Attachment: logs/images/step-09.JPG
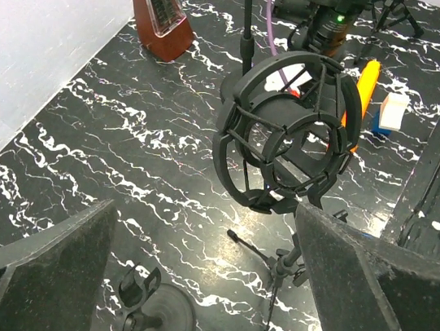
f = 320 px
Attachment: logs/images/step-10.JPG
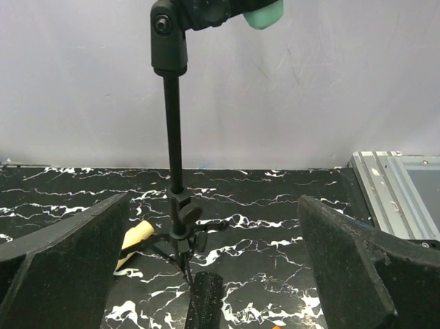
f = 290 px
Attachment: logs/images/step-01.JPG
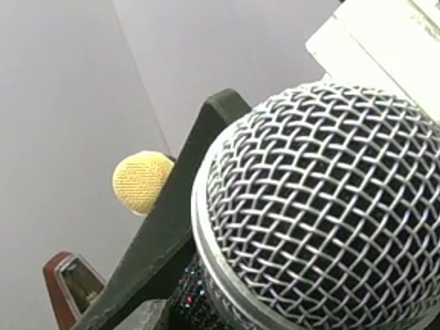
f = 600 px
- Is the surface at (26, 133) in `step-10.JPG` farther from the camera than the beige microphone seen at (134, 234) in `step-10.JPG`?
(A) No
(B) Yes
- (B)
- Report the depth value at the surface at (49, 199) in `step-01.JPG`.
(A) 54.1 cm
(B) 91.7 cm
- (B)
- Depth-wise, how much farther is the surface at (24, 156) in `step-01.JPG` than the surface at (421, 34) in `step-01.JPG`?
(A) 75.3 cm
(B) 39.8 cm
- (A)
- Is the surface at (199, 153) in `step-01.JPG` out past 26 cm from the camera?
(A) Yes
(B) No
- (B)
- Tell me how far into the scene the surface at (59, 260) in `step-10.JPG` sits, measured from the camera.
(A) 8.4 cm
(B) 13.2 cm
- (A)
